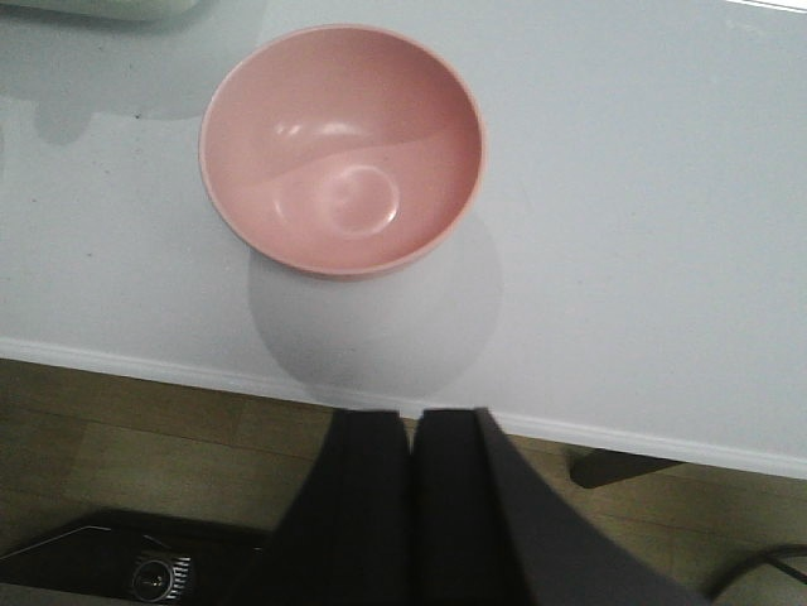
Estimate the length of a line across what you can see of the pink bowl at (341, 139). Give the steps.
Physical size: about 13.4 cm
Edges: (199, 150), (482, 150)
Apparent size = 482 - 199 = 283 px
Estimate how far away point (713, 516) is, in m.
1.056
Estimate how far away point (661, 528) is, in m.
1.047
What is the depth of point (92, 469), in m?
1.026
